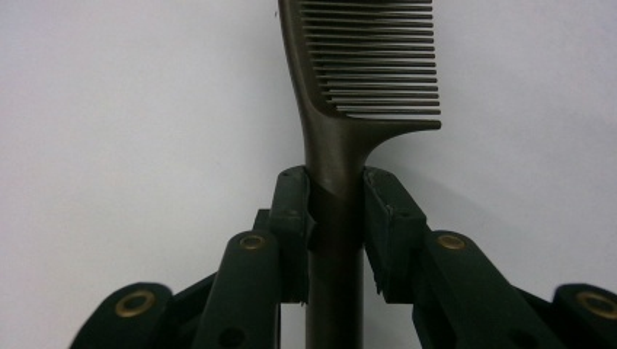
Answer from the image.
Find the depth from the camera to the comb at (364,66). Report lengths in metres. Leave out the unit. 0.092
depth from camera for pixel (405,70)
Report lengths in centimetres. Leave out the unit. 9.3
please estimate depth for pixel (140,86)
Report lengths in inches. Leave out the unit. 6.0
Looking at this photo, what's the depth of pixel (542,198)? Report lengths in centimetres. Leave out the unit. 13.7
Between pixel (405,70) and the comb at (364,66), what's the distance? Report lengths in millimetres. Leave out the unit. 12
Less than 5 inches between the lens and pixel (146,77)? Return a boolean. False
